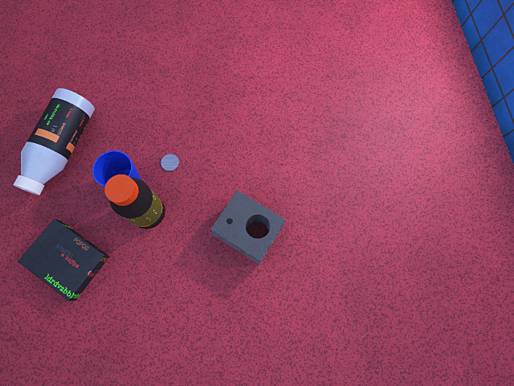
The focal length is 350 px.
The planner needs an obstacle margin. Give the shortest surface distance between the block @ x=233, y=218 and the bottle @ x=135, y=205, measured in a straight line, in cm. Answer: 6.9 cm
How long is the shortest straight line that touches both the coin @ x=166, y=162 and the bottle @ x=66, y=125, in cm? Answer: 11.0 cm
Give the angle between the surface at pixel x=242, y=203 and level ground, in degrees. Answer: 0 degrees
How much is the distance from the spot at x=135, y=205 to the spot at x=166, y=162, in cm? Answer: 11.2 cm
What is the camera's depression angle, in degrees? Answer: 73 degrees
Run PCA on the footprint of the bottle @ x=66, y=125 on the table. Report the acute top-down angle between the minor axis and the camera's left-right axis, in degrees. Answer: 16 degrees
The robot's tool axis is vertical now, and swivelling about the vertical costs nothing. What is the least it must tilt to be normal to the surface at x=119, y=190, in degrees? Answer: 0 degrees
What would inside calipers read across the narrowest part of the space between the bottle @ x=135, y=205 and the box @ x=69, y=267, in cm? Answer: 4.8 cm
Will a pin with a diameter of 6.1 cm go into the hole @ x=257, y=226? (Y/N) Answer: N
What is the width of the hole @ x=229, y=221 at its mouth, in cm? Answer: 0.7 cm
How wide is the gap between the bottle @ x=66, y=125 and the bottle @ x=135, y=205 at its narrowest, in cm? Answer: 9.8 cm
